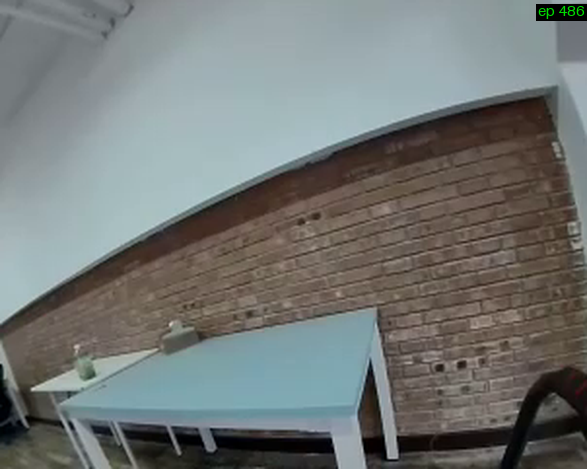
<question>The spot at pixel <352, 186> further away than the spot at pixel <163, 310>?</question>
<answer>no</answer>
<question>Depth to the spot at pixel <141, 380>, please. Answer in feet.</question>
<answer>roughly 3.1 feet</answer>
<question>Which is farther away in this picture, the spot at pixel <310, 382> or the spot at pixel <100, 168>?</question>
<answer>the spot at pixel <100, 168></answer>
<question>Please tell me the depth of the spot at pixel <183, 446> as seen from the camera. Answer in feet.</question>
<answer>roughly 4.9 feet</answer>
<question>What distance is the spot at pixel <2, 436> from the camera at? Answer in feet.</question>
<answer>roughly 6.2 feet</answer>
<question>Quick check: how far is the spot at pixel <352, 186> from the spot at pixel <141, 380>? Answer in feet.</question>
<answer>roughly 3.8 feet</answer>
